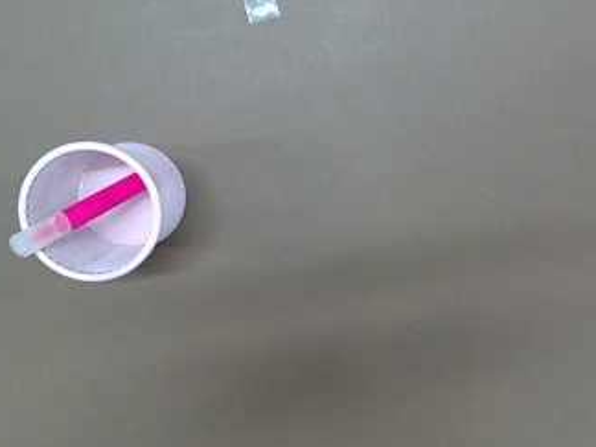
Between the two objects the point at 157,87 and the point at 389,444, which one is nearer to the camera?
the point at 157,87

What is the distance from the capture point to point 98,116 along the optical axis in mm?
555

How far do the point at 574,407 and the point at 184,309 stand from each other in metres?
0.332

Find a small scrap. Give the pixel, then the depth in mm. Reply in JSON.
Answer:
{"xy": [260, 2], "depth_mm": 534}

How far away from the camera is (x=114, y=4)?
53.9 cm

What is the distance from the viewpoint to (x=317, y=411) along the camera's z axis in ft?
1.935

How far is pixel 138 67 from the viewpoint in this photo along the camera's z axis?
0.547m

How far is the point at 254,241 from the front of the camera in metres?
0.567

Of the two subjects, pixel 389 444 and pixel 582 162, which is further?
pixel 389 444

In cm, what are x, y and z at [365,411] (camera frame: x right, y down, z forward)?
(5.6, 15.5, 58.8)

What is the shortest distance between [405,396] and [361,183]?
0.181m

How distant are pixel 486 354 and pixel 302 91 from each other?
10.19 inches

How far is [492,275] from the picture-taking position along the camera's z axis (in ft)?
1.849

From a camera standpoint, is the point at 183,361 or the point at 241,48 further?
the point at 183,361

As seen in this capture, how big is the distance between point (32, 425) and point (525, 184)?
0.442 metres

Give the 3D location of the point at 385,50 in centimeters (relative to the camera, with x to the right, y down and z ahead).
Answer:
(6.7, -13.1, 53.6)

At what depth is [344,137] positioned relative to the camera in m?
0.549

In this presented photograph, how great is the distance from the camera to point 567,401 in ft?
1.901
